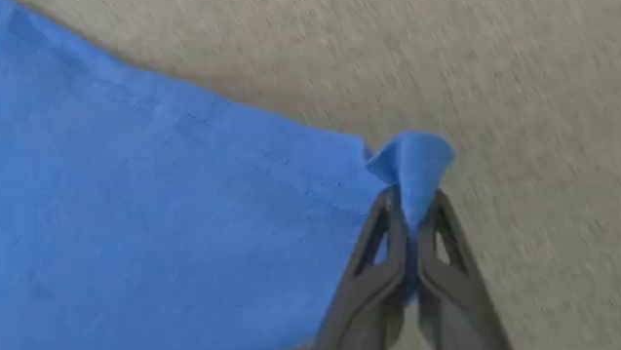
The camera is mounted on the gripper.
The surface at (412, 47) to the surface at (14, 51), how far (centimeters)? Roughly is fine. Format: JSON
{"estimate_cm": 19}
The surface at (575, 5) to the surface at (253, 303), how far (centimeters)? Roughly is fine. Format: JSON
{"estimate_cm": 16}
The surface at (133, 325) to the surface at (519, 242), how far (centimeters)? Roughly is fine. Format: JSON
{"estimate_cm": 15}
